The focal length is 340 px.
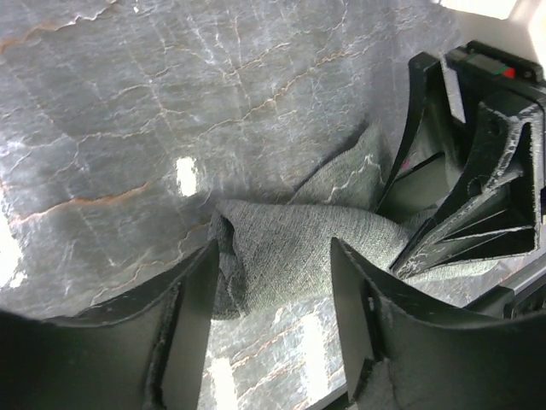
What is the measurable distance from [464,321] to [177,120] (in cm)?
15.1

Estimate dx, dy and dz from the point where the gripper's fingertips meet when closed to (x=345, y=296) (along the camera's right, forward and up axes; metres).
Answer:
(0.026, -0.031, -0.013)

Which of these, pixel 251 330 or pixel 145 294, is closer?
pixel 145 294

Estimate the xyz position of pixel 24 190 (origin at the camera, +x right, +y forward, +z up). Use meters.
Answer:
(-0.106, 0.138, 0.007)

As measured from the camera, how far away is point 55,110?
140 mm

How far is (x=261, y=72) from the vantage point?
0.618 feet

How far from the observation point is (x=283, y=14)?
0.19 m

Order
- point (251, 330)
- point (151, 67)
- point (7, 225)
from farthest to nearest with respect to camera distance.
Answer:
point (251, 330)
point (151, 67)
point (7, 225)

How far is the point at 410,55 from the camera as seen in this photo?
0.25 metres

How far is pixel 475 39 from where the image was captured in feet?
0.57

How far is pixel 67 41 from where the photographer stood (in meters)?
0.14

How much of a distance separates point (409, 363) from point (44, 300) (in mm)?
155

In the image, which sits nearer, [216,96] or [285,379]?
[216,96]

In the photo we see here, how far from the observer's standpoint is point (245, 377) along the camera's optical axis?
213mm

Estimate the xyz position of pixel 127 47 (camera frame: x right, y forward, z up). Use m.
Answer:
(-0.068, 0.151, 0.072)

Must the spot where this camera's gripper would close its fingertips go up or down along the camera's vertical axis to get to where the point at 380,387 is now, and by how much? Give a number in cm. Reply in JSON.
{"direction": "down", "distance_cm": 2.5}

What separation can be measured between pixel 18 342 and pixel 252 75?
0.565 feet

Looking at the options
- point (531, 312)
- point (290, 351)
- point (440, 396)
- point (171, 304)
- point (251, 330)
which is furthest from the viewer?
point (531, 312)

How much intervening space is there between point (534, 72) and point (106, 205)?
0.20m

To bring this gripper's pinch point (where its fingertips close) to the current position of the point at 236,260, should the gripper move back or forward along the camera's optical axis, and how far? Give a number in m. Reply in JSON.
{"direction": "forward", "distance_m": 0.027}

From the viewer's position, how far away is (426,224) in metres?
0.20

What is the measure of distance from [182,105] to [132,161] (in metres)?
0.04

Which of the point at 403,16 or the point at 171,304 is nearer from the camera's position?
the point at 171,304

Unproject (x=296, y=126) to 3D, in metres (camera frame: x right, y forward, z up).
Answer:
(0.012, 0.207, 0.049)

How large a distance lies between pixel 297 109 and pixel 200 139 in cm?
6.5

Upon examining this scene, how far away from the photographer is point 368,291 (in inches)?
3.56

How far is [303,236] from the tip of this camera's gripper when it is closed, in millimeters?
38
